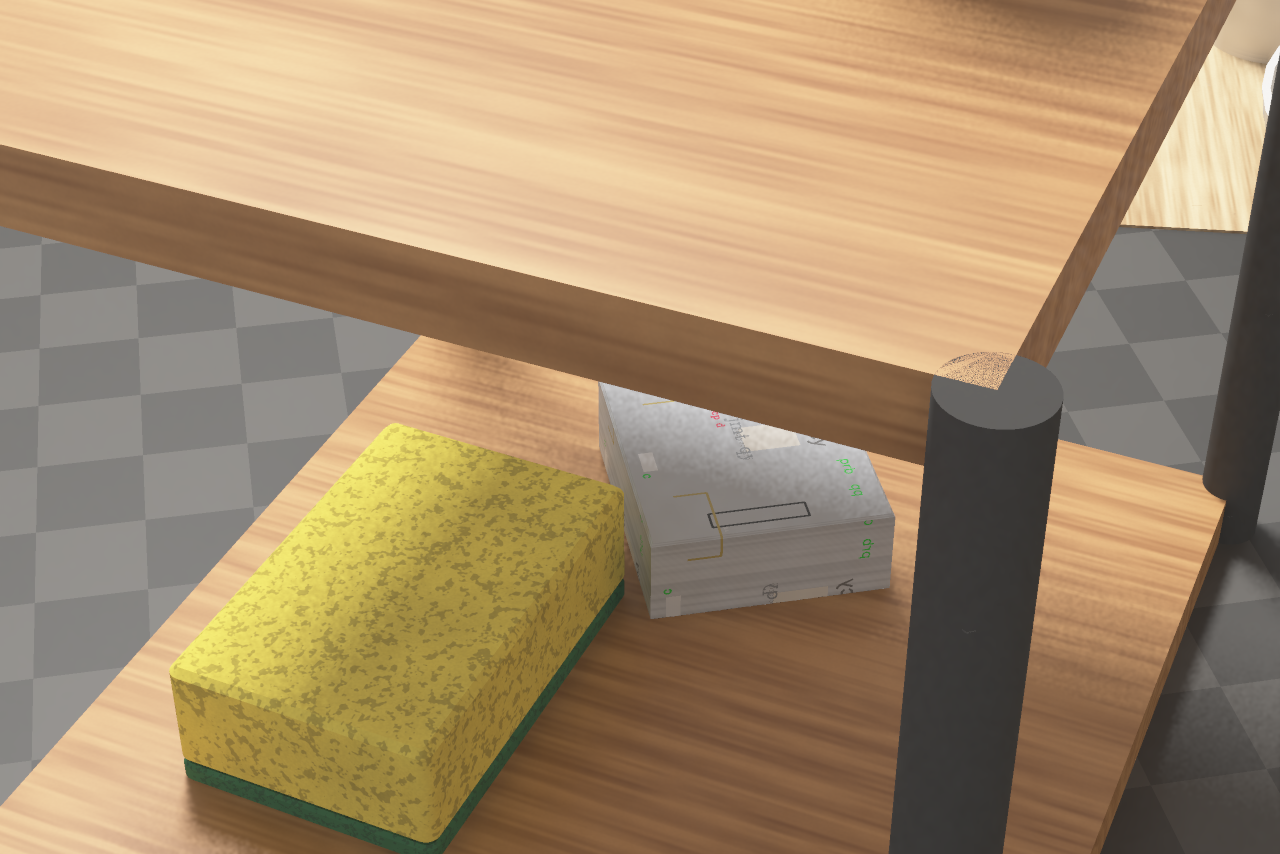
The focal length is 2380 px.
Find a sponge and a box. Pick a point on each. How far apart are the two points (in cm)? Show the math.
Sponge: pixel (402, 639), depth ≈ 59.8 cm
Box: pixel (739, 508), depth ≈ 65.7 cm
Gap across the image ≈ 9.2 cm
Depth gap = 65.7 − 59.8 = 5.9 cm
Straight-line distance = √(gap across the image² + depth gap²) = √(9.2² + 5.9²) = 10.9 cm
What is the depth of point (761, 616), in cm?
66.2
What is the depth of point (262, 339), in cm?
79.7
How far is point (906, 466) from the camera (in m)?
0.716
